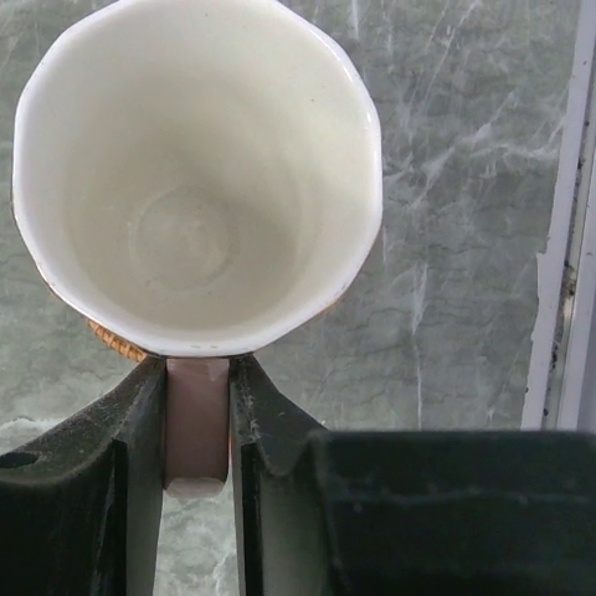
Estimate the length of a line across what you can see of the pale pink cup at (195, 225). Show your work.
True size ≈ 7.9 cm
Edge pixels: (68, 302), (376, 116)
Size in pixels = sqrt((376 - 68)^2 + (302 - 116)^2) = 360 px
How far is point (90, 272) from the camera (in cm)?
12.9
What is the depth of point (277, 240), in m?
0.16
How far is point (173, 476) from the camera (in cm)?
12.4
